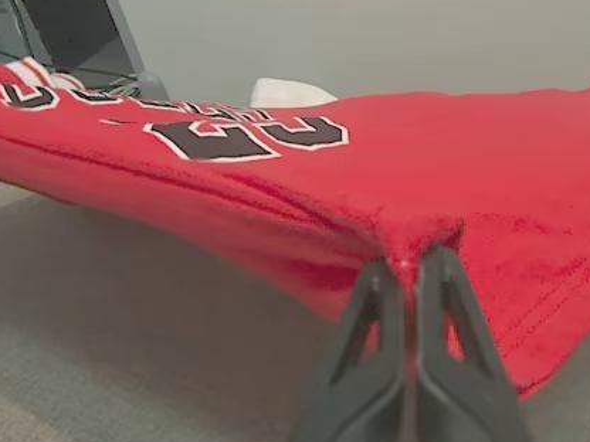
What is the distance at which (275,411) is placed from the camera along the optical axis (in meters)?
0.28

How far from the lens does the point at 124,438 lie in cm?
29.1

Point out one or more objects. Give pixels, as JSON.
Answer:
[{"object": "garment", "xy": [417, 170]}]

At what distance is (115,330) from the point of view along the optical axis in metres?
0.34

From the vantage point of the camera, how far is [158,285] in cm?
36.0

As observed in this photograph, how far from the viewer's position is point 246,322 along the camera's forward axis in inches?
12.70

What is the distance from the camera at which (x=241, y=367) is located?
301 mm

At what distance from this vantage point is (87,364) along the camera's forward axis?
1.090 feet
